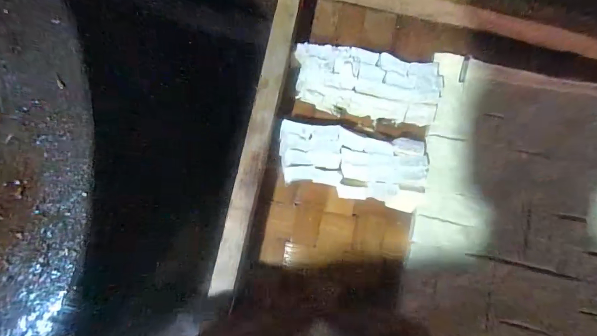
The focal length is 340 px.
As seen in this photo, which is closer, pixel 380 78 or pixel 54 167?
pixel 380 78

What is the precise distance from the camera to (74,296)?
0.44 metres

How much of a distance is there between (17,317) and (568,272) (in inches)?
26.37

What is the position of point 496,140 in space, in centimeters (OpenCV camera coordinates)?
(24.7, -3.4, 42.1)

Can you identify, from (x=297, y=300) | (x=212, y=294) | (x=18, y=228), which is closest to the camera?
(x=212, y=294)

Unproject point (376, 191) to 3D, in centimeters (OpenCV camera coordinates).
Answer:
(9.0, 2.7, 39.0)

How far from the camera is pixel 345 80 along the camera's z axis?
0.40 metres

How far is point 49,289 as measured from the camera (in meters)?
0.43

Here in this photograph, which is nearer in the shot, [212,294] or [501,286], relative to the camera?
[212,294]

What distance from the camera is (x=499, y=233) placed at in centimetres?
40.9

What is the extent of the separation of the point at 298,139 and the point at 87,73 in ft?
1.00

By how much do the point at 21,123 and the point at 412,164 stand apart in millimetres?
505

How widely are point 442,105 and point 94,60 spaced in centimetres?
46.1

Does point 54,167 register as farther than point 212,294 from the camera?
Yes

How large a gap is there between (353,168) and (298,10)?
0.19 metres

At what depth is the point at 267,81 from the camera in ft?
1.24

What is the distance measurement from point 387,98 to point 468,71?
0.11m

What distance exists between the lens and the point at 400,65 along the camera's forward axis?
1.330 ft

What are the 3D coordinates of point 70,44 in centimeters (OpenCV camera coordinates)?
(-30.4, -16.4, 44.9)

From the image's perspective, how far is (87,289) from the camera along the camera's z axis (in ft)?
1.47

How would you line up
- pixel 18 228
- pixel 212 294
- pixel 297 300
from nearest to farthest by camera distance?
pixel 212 294 < pixel 297 300 < pixel 18 228

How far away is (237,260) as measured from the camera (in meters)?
0.36

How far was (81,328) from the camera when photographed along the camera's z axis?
44.5cm
